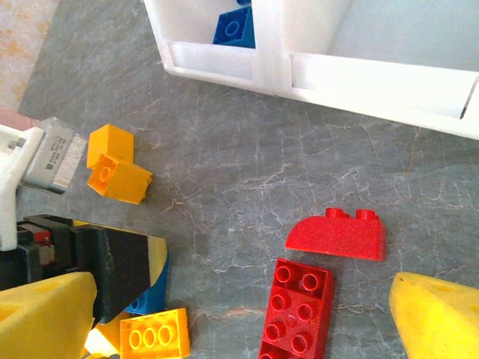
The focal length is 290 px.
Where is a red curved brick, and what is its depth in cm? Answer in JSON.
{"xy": [337, 235], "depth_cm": 14.8}
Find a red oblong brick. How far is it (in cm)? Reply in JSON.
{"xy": [296, 310], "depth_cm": 16.1}
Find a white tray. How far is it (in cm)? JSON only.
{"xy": [277, 63], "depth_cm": 17.7}
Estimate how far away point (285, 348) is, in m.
0.158
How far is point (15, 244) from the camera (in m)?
0.152
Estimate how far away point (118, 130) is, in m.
0.296
